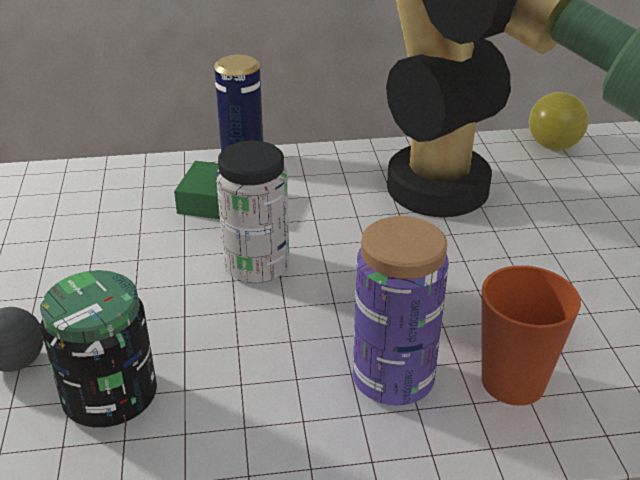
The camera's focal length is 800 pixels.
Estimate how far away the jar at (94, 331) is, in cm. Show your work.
True size ≈ 12.6 cm
Edges: (84, 272), (110, 426)
Size in pixels = √((110 - 84)² + (426 - 272)²) = 156 px
Depth = focal length × true size / size in pixels = 800 × 12.6 / 156 = 64.6 cm
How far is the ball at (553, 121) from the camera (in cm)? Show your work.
True size ≈ 7.1 cm
Edges: (529, 121), (588, 121)
Size in pixels = 588 - 529 = 59 px
Depth = focal length × true size / size in pixels = 800 × 7.1 / 59 = 96.3 cm
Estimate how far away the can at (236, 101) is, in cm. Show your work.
True size ≈ 5.3 cm
Edges: (217, 103), (261, 100)
Size in pixels = √((261 - 217)² + (103 - 100)²) = 44 px
Depth = focal length × true size / size in pixels = 800 × 5.3 / 44 = 96.4 cm
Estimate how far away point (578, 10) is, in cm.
65.6
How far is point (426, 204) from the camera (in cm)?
89.3
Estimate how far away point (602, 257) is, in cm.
84.3
